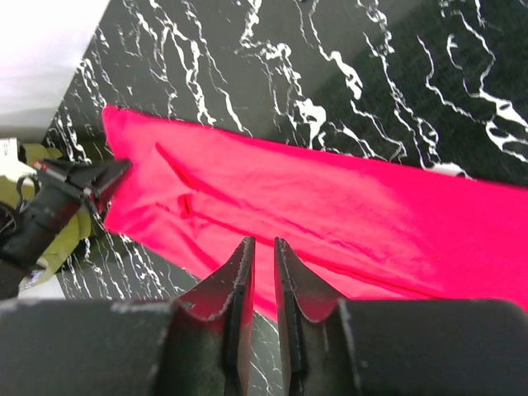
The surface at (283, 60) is 0 centimetres above the table.
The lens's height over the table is 32 centimetres.
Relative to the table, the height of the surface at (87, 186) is 9 centimetres.
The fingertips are 20 centimetres off the table.
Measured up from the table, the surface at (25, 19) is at 10 centimetres.
